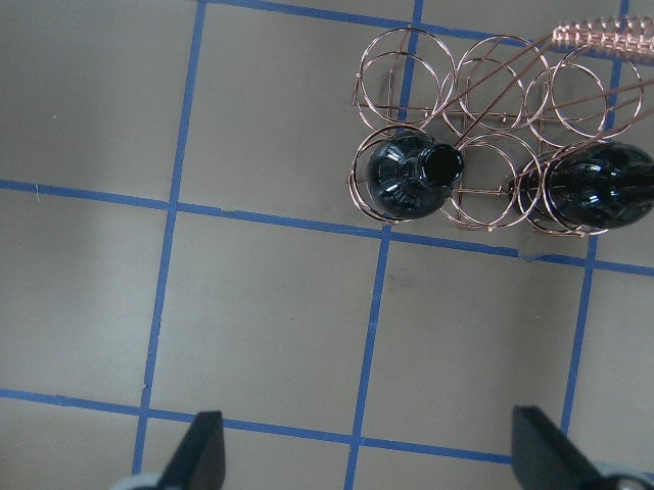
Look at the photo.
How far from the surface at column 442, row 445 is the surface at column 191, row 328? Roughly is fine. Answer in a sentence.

Going straight from the surface at column 191, row 328 to the surface at column 442, row 445 covers 32 cm.

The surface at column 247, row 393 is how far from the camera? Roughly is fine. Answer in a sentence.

From where the picture was taken, the surface at column 247, row 393 is about 54 cm away.

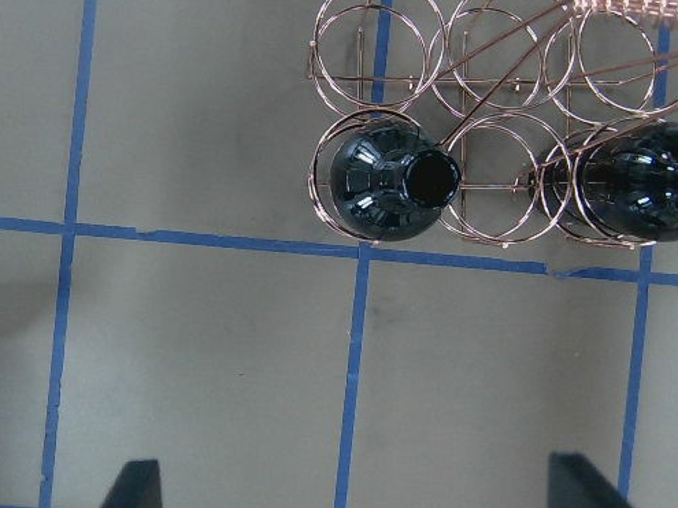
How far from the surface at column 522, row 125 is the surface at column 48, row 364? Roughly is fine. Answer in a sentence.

Going straight from the surface at column 48, row 364 to the surface at column 522, row 125 covers 44 cm.

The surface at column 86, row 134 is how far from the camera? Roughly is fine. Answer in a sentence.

From where the picture was taken, the surface at column 86, row 134 is about 51 cm away.

